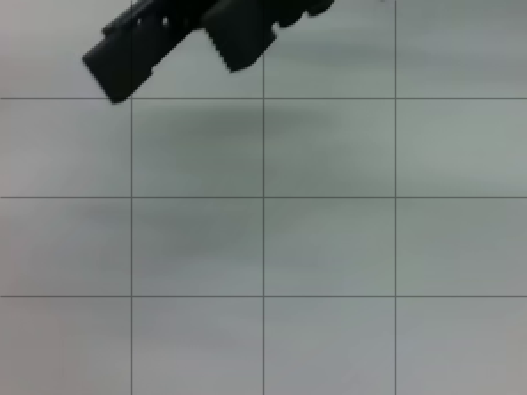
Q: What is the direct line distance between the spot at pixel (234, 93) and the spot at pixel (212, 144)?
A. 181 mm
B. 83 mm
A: B
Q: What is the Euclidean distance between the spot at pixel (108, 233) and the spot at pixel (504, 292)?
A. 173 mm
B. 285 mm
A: A
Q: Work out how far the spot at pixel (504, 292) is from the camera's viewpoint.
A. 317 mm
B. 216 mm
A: A
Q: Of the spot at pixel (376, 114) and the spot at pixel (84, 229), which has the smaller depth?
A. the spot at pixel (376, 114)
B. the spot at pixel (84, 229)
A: B
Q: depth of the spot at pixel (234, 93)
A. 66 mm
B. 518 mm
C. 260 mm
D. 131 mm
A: B
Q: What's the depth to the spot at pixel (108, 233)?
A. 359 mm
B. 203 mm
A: A
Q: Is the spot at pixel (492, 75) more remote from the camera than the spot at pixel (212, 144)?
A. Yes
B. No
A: A
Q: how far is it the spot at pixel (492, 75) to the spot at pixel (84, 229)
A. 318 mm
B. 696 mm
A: A
